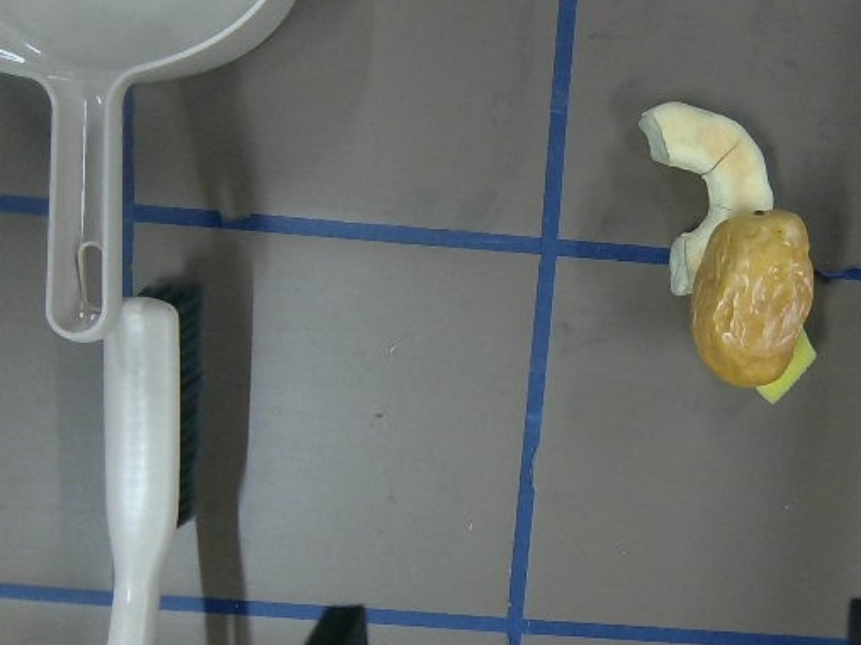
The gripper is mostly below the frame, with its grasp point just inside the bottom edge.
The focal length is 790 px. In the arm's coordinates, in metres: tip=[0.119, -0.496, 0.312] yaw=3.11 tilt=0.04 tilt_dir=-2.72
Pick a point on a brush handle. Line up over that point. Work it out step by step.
Brush handle: at (141, 343)
Spot straight below the gripper: (553, 391)
Gap right in the image: about -0.211 m
Gap up in the image: about 0.039 m
Image right, in the arm's axes = (cos(yaw), sin(yaw)) = (cos(3.11), sin(3.11)) = (-1.000, 0.032)
Image up, in the arm's axes = (-sin(yaw), cos(yaw)) = (-0.032, -1.000)
Move = gap right * image right + gap up * image up = -0.211 * (-1.000, 0.032) + 0.039 * (-0.032, -1.000) = (0.210, -0.046) m
Target = tip + move = (0.119, -0.496) + (0.210, -0.046) = (0.329, -0.542) m
Length of the move = sqrt(0.210^2 + (-0.046)^2) = 0.215 m
Lined up already (within 0.02 m)? 0.215 >= 0.02, so no
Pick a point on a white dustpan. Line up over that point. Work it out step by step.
White dustpan: at (107, 9)
Spot straight below the gripper: (553, 391)
Gap right in the image: about -0.238 m
Gap up in the image: about 0.220 m
Image right, in the arm's axes = (cos(yaw), sin(yaw)) = (cos(3.11), sin(3.11)) = (-1.000, 0.032)
Image up, in the arm's axes = (-sin(yaw), cos(yaw)) = (-0.032, -1.000)
Move = gap right * image right + gap up * image up = -0.238 * (-1.000, 0.032) + 0.220 * (-0.032, -1.000) = (0.231, -0.228) m
Target = tip + move = (0.119, -0.496) + (0.231, -0.228) = (0.350, -0.724) m
Length of the move = sqrt(0.231^2 + (-0.228)^2) = 0.325 m
Lined up already (within 0.02 m)? 0.325 >= 0.02, so no
